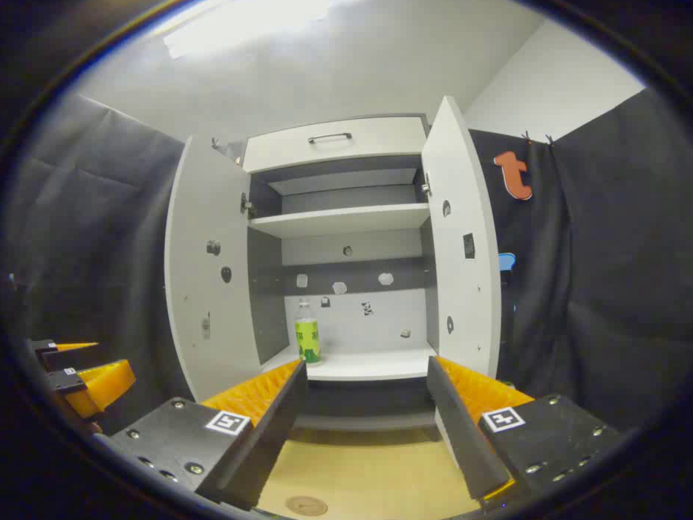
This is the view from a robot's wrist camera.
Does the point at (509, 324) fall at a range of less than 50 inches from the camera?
Yep
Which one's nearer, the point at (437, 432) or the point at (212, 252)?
The point at (212, 252)
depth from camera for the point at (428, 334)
Roughly 29.6 inches
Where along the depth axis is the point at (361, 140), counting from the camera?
Roughly 22.0 inches
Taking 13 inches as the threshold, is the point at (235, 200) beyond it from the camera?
Yep
